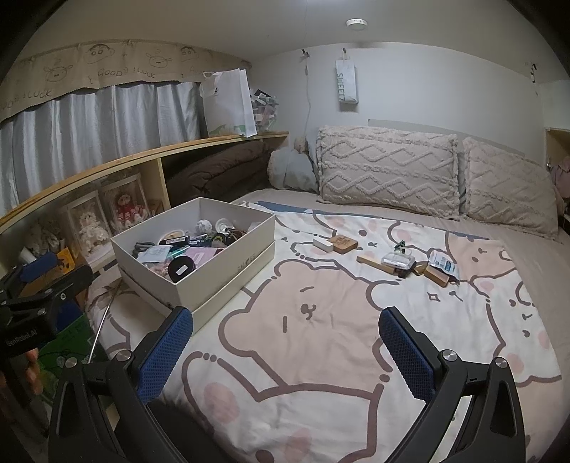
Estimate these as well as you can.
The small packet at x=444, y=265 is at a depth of 41.8 cm.
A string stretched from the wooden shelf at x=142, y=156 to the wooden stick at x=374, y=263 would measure 76.4 cm.
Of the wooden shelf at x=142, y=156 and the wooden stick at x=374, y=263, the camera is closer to the wooden stick.
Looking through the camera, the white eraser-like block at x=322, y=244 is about 58.4 cm away.
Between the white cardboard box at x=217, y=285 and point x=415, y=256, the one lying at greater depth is point x=415, y=256.
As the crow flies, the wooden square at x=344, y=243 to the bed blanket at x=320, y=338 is 31.0 cm.
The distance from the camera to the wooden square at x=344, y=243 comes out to 57.3 cm.
